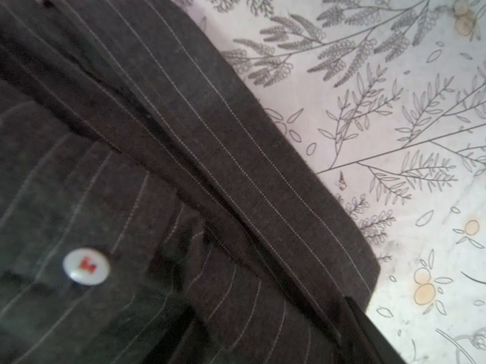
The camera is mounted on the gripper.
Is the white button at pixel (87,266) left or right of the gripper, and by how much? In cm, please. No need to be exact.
Should be 5 cm left.
